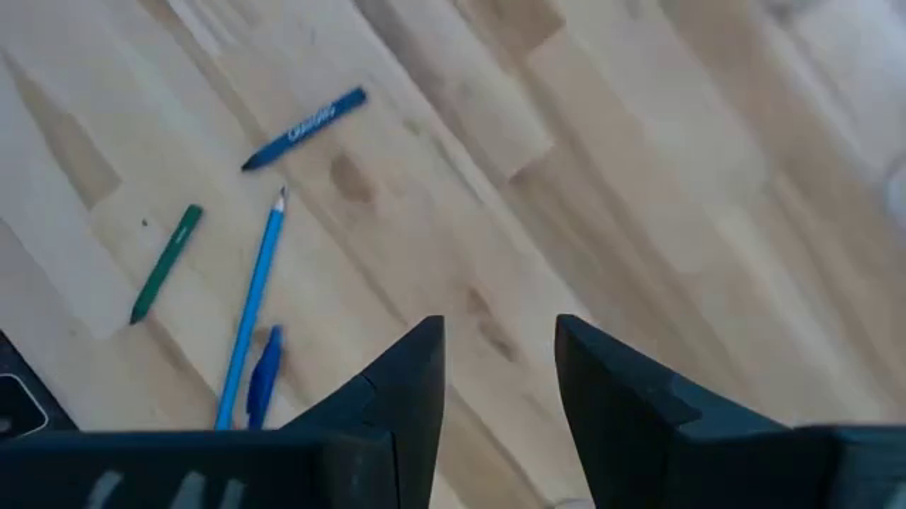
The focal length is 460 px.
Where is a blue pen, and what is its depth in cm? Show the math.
Location: (354, 99)
Opposite edges: (242, 170), (364, 92)
Size in pixels = sqrt((364 - 242)^2 + (170 - 92)^2) = 145 px
Real size ≈ 8.8 cm
Depth = focal length * real size / size in pixels = 460 * 8.8 / 145 = 27.9 cm
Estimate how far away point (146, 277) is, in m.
0.292
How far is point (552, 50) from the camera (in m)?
0.261
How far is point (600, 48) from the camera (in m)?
0.259
